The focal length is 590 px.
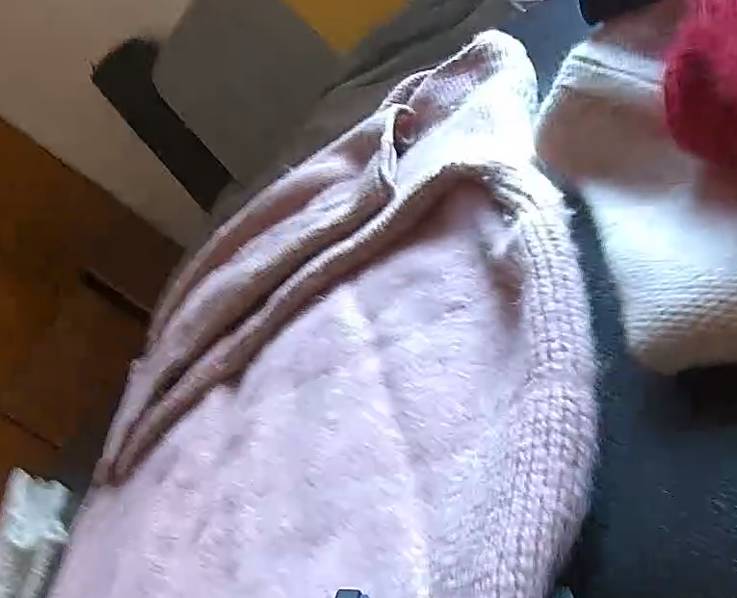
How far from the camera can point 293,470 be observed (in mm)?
211

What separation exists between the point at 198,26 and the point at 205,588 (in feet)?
3.894

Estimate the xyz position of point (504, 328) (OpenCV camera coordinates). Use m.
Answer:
(0.040, 0.008, 0.174)

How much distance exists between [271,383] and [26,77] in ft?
5.331

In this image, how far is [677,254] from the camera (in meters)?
0.132

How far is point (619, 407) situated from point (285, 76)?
1.105 m

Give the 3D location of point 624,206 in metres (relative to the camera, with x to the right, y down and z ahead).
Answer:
(0.076, -0.031, 0.168)

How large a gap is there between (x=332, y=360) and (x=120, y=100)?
133.7cm

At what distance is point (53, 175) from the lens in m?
1.585

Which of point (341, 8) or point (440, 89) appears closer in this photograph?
point (440, 89)

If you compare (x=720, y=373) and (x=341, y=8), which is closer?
(x=720, y=373)

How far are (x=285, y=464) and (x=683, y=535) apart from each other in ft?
0.501

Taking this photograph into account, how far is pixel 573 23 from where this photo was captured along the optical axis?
365 mm

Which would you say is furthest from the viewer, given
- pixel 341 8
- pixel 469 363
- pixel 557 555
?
pixel 341 8

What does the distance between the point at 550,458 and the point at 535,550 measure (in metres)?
0.020

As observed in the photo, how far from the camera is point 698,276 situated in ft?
0.393

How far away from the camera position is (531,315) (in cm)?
14.5

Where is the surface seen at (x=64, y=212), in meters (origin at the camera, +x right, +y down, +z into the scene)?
(-0.876, -0.295, 1.555)

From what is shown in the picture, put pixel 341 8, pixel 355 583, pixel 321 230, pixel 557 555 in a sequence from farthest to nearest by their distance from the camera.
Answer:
pixel 341 8 → pixel 321 230 → pixel 355 583 → pixel 557 555

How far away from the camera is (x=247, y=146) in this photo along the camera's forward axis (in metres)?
1.230

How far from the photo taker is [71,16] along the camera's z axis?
1.275m

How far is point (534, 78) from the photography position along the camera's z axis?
292 millimetres

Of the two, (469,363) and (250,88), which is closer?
(469,363)
